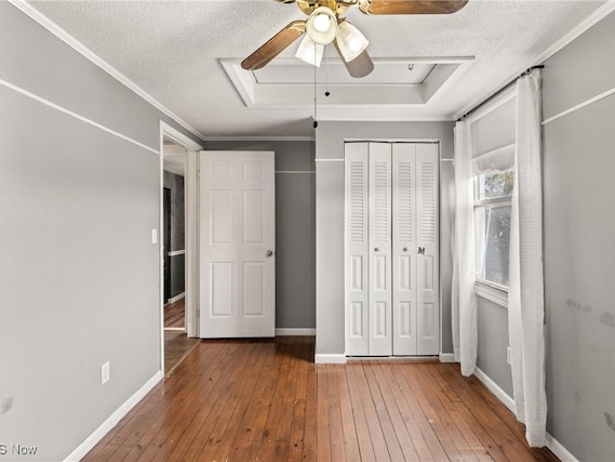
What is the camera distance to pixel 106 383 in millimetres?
2339

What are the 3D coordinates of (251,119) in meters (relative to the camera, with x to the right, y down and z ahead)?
(-0.57, -1.14, 3.59)

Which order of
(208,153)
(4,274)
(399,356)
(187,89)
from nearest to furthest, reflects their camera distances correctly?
(4,274) → (187,89) → (399,356) → (208,153)

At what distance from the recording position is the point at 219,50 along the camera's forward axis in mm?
2156

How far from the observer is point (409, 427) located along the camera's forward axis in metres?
2.29

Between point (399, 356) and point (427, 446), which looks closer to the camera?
point (427, 446)

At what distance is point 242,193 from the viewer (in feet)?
13.6

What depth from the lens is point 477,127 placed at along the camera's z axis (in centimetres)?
300

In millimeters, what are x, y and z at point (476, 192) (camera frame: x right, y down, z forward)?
(1520, -350, 3056)

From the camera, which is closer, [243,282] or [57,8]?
[57,8]

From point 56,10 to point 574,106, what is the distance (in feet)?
8.95

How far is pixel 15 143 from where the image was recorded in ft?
5.51

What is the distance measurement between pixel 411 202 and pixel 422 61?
1.45 metres

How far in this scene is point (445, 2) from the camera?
126 cm

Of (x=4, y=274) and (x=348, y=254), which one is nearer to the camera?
(x=4, y=274)

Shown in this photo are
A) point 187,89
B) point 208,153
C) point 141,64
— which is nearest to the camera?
point 141,64

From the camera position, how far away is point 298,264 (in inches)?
170

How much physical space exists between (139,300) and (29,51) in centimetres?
176

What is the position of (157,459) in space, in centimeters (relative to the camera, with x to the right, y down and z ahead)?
(-87, 132, 205)

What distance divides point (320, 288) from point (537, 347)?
190cm

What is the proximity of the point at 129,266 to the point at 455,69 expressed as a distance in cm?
277

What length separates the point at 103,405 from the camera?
2.31 m

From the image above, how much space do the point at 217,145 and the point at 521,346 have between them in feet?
12.4
